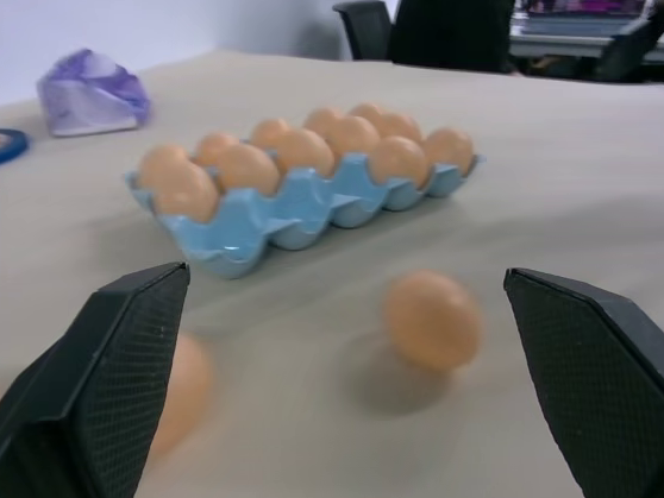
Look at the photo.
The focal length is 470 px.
Which has the lower depth value, the spot at (162, 252) or the spot at (443, 373)?
spot at (443, 373)

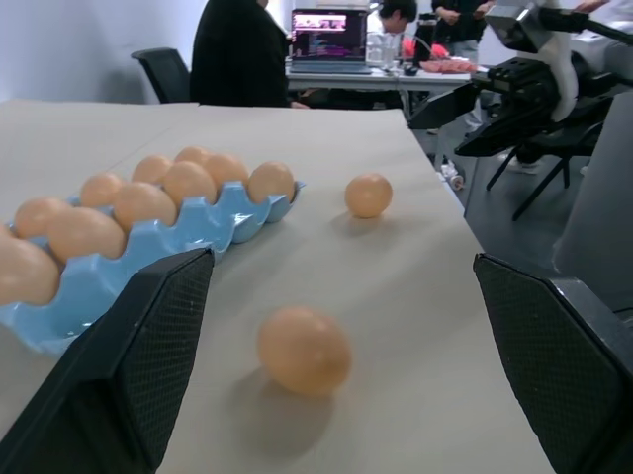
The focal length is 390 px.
Which has the lower depth value, the spot at (400, 297) or the spot at (169, 305)?
spot at (169, 305)

